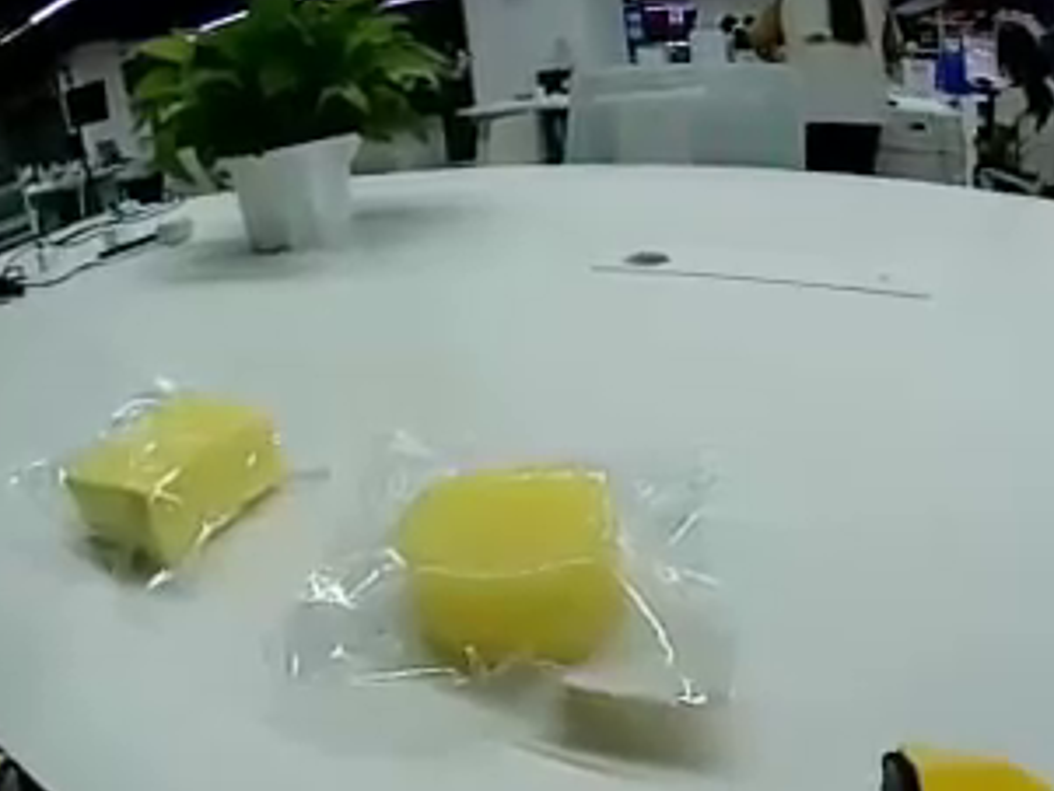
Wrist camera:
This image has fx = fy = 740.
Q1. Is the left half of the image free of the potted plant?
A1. No.

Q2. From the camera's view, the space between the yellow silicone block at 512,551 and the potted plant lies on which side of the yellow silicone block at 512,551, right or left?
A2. Left.

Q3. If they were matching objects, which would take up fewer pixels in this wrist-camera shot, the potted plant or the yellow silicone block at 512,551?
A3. The potted plant.

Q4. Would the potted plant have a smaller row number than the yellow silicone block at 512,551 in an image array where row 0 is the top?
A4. Yes.

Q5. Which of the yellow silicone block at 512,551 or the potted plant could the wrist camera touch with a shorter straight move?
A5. The yellow silicone block.

